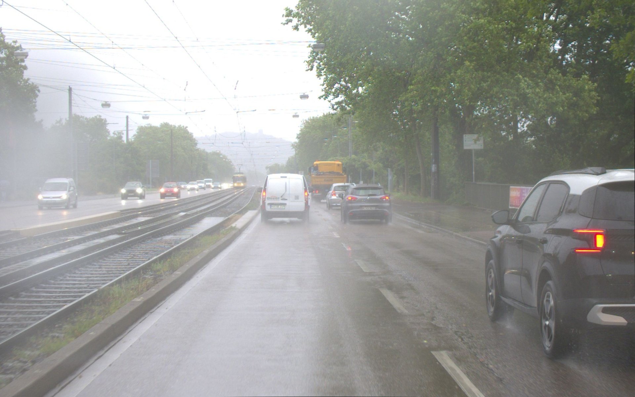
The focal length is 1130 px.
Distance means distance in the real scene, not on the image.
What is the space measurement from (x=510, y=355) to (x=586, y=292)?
1.55 meters

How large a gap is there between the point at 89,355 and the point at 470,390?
3130 millimetres

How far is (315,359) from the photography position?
31.4 ft

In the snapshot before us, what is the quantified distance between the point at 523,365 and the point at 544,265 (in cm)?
103

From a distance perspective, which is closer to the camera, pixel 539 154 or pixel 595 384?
pixel 595 384

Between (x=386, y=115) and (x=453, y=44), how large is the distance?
2287 centimetres

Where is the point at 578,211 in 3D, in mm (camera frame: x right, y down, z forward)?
(1975, 126, 8495)

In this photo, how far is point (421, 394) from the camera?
7959 mm

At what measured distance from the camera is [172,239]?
31.1m

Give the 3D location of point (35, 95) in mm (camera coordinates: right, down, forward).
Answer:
(-18398, -6469, 74585)

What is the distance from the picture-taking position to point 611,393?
8.30 metres

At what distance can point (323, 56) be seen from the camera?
59.8 meters

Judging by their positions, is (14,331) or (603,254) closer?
(603,254)

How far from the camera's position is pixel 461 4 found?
50802mm

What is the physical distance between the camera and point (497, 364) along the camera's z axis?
9.31 metres

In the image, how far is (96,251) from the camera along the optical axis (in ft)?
86.0

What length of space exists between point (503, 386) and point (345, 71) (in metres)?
54.1

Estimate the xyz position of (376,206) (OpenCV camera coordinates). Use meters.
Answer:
(2.12, 0.43, 39.32)

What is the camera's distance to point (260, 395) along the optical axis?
7942mm

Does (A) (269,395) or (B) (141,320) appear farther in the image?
(B) (141,320)

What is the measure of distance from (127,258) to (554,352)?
1593 centimetres

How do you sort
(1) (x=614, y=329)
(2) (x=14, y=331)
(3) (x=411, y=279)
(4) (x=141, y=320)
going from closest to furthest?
(1) (x=614, y=329) → (4) (x=141, y=320) → (2) (x=14, y=331) → (3) (x=411, y=279)

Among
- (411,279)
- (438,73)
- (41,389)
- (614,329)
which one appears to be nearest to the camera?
(41,389)
